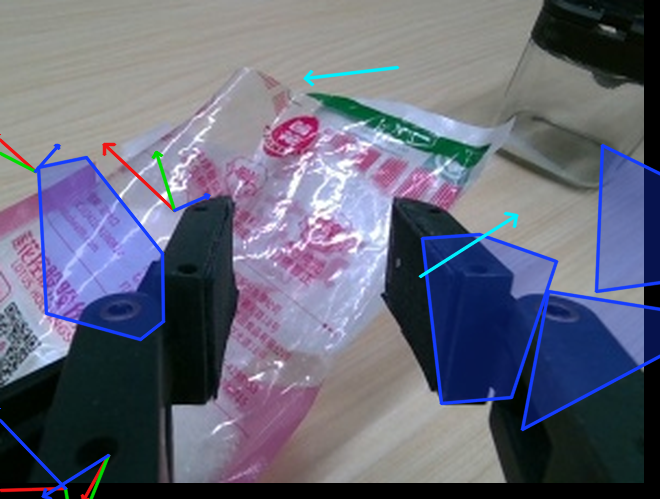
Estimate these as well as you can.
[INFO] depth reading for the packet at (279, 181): 191 millimetres
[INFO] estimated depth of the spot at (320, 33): 384 millimetres
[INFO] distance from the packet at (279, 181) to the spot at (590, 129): 180 millimetres
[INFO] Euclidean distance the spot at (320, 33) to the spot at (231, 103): 225 millimetres
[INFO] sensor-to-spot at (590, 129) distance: 264 millimetres
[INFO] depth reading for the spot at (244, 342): 156 millimetres
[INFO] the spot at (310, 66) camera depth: 343 millimetres
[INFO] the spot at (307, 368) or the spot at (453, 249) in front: the spot at (453, 249)
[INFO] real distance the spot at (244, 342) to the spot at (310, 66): 248 millimetres
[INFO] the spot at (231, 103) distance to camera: 193 millimetres
